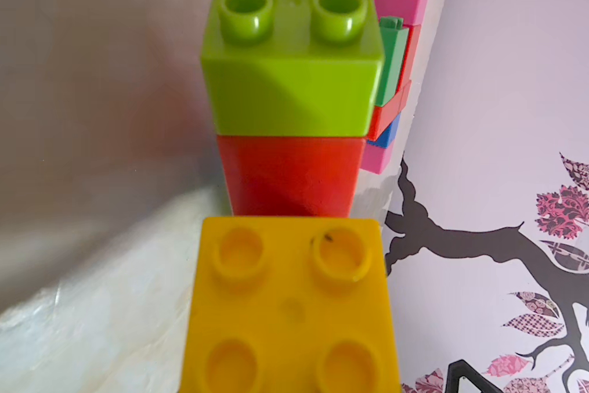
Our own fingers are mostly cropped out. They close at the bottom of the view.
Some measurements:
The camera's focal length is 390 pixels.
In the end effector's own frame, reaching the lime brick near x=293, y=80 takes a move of 2 mm to the right, 67 mm up and 7 mm forward.
